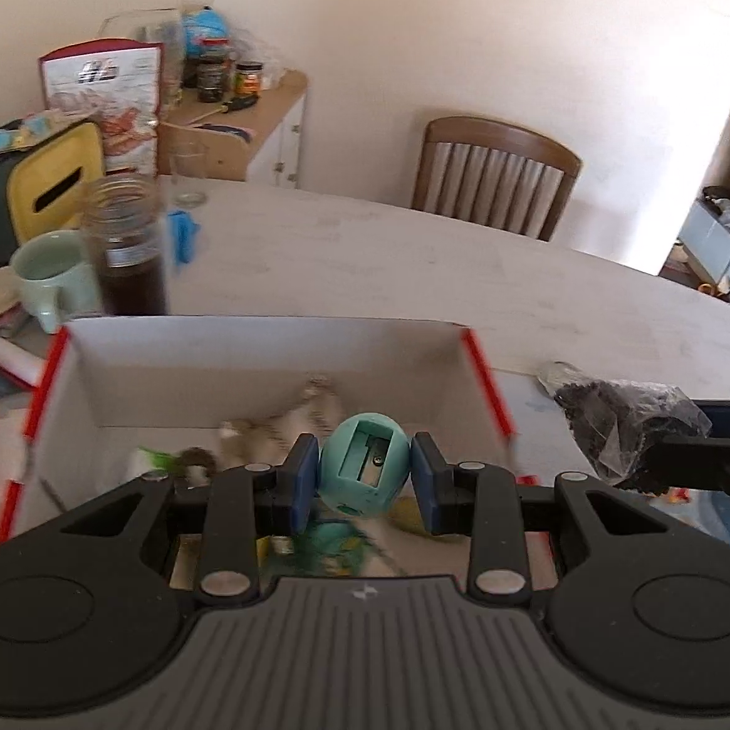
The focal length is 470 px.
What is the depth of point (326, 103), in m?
1.147
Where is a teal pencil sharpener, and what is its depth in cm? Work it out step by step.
Pixel: (366, 457)
Opposite edges: (360, 516), (370, 413)
Span in pixels = √((370 - 360)² + (516 - 413)²) = 103 px
Physical span ≈ 3.3 cm
Distance = focal length × physical span / span in pixels = 470 × 3.3 / 103 = 15.1 cm
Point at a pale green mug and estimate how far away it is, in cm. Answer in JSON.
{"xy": [56, 281], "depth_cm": 33.4}
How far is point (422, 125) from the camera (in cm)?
118.0
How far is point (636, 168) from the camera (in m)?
1.196
